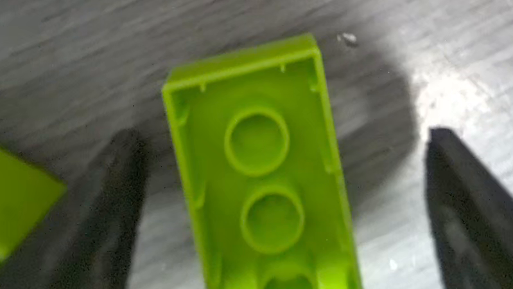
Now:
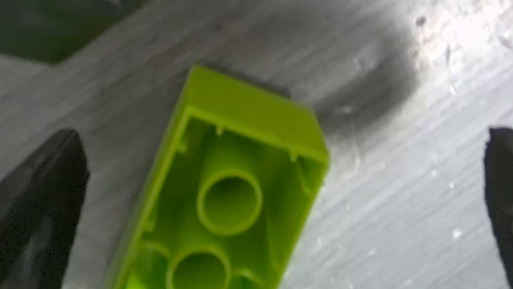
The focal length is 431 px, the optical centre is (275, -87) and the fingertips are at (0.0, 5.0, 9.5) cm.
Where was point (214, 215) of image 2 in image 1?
out of view
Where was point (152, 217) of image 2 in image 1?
out of view
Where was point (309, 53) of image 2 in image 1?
[86, 124]
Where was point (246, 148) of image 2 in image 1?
out of view
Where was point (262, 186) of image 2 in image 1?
out of view
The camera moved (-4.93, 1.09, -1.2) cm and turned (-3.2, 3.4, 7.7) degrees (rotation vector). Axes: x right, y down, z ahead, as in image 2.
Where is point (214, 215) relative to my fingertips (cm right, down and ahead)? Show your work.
Match in image 1: out of view, so can't triangulate
Depth by eye ≈ 8.4 cm
Right of the camera ≈ -1.2 cm
Down from the camera ≈ 5.5 cm
From the fingertips = (right, down, depth) − fingertips = (-1.2, 5.5, 8.4) − (0.0, 5.0, 9.5) = (-1.2, 0.5, -1.1) cm
Between the fingers? yes
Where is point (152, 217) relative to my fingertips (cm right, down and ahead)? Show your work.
Match in image 1: out of view, so can't triangulate
Depth by eye ≈ 8.7 cm
Right of the camera ≈ -2.5 cm
Down from the camera ≈ 5.8 cm
From the fingertips = (right, down, depth) − fingertips = (-2.5, 5.8, 8.7) − (0.0, 5.0, 9.5) = (-2.5, 0.8, -0.8) cm
Between the fingers? maybe
